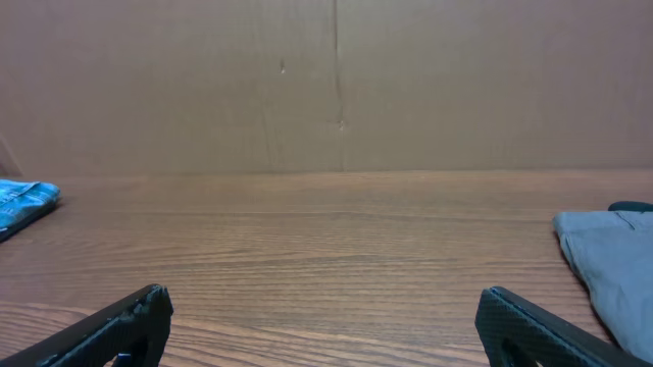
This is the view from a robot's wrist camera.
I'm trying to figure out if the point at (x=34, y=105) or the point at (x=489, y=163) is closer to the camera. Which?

The point at (x=489, y=163).

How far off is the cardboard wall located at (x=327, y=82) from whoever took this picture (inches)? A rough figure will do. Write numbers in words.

Twenty-three inches.

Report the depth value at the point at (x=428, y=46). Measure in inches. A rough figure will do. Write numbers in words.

Twenty-one inches.

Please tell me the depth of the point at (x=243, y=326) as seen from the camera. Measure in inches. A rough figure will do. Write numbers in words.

Thirteen inches.

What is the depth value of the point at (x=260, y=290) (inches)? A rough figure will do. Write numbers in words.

Fifteen inches.

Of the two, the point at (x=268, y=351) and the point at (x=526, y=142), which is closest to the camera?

The point at (x=268, y=351).

